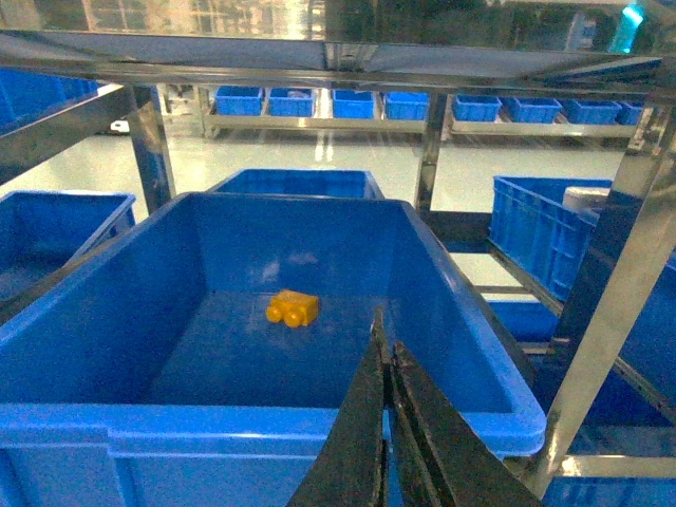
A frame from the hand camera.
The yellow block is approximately 7.3 cm in width.
